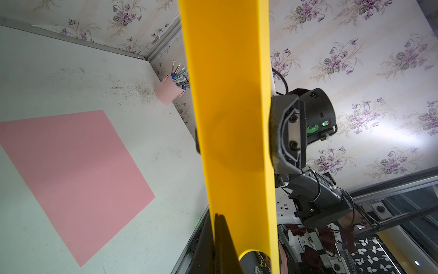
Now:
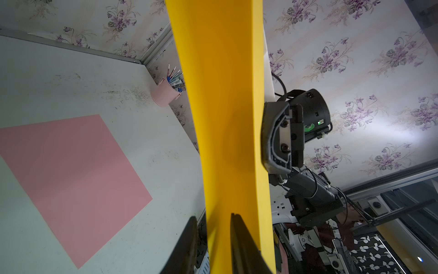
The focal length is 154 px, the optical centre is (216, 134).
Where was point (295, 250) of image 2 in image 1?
[295, 252]
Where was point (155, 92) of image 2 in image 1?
[159, 88]
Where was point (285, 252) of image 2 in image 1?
[285, 253]
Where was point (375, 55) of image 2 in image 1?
[384, 57]
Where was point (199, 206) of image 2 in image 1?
[201, 204]
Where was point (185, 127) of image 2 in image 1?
[188, 126]
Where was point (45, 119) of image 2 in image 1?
[48, 113]
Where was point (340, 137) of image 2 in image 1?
[345, 140]
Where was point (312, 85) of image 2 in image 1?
[318, 86]
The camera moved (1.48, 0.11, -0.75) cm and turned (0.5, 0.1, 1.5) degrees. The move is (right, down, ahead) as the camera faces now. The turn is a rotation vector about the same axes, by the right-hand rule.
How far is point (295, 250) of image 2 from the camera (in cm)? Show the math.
Same point in image 1: (295, 252)
Lens distortion: small, but non-square pixels can throw off triangulation
Depth ≈ 118.3 cm
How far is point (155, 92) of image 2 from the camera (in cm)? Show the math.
Same point in image 1: (159, 88)
Lens distortion: small
With the camera's turn undone = (159, 88) rotated by (-0.5, -0.1, -1.5) degrees = (158, 91)
Parallax in x = 158 - 155 = 3 px, too small to triangulate
Depth ≈ 71.0 cm
